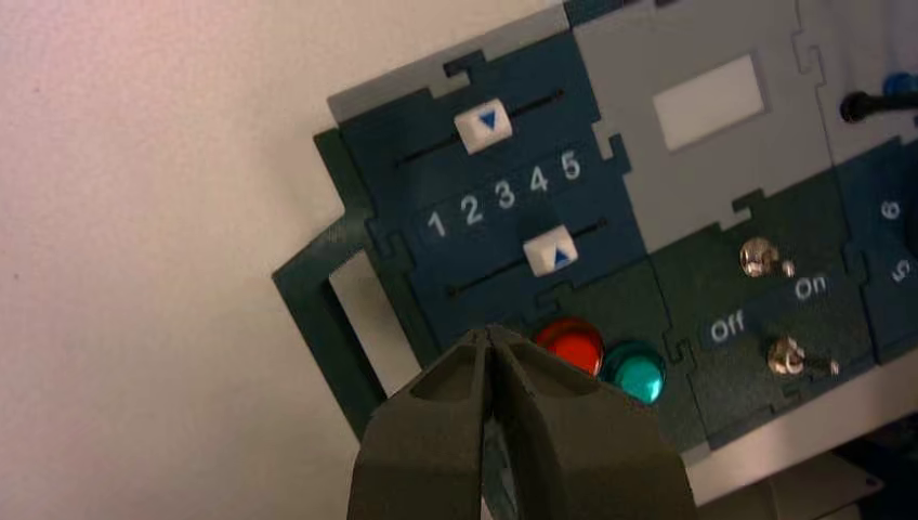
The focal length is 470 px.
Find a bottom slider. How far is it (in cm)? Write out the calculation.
Position in the image: (549, 250)
Opposite edges: (527, 262), (572, 241)
Size in pixels = sqrt((572 - 527)^2 + (262 - 241)^2) = 50 px
Real size: about 2.0 cm
Depth = focal length * real size / size in pixels = 470 * 2.0 / 50 = 18.8 cm
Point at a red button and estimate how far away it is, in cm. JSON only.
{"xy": [572, 343], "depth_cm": 19.6}
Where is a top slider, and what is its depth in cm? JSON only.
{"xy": [484, 126], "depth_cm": 16.8}
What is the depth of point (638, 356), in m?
0.206
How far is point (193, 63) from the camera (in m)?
0.238
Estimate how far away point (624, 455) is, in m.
0.071
